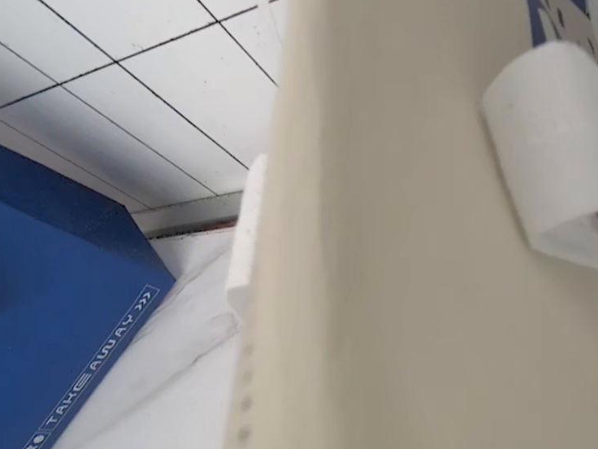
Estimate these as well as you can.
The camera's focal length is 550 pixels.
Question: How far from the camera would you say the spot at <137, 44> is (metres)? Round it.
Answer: Depth: 0.32m.

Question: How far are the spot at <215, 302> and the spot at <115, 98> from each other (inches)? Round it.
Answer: That's roughly 6in.

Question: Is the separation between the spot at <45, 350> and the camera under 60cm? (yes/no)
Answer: yes

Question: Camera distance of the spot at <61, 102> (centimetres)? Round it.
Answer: About 38cm.

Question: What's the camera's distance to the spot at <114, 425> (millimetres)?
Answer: It's about 428mm away.

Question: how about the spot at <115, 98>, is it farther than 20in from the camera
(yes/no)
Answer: no

